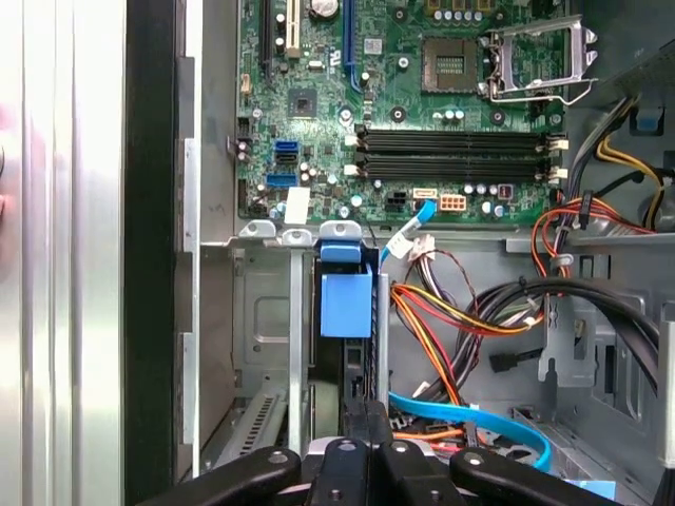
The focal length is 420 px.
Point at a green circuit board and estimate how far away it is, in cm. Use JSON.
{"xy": [296, 100], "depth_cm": 31.4}
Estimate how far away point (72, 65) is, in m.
0.330
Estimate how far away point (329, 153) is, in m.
0.313
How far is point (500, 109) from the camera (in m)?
0.315
